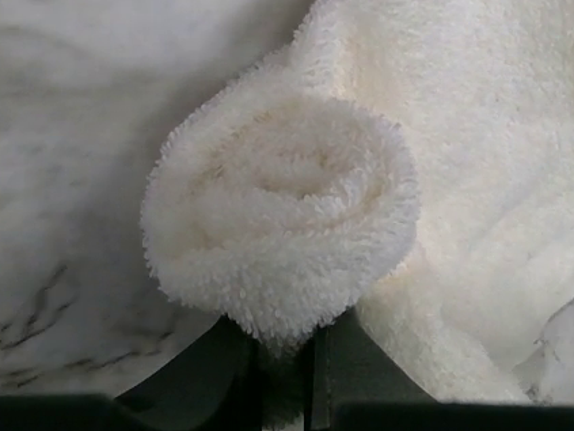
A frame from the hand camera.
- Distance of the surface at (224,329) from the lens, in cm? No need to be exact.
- Roughly 11cm from the viewpoint.
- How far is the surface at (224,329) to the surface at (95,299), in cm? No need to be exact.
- I get 5cm.
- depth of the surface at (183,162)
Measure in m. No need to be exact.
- Maybe 0.12m.
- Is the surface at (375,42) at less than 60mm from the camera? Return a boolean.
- False
